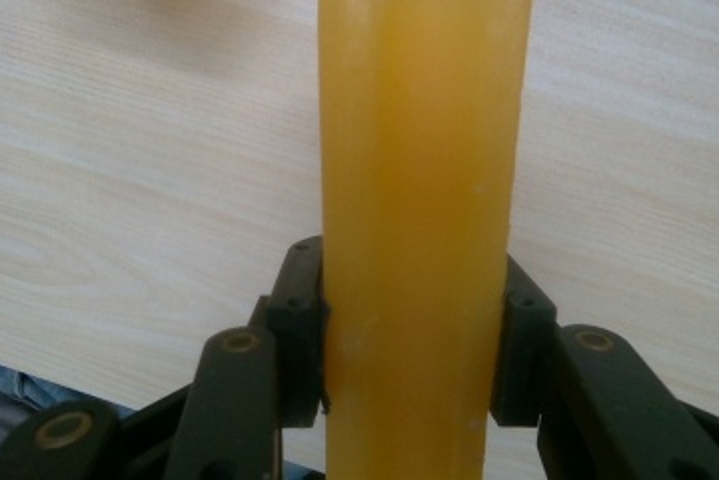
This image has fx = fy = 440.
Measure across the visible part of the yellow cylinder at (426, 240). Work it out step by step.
True size: about 3.1 cm
Opposite edges: (324, 240), (506, 240)
Size in the image = 506 - 324 = 182 px
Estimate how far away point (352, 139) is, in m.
0.069
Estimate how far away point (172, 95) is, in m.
0.177
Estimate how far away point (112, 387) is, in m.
0.210
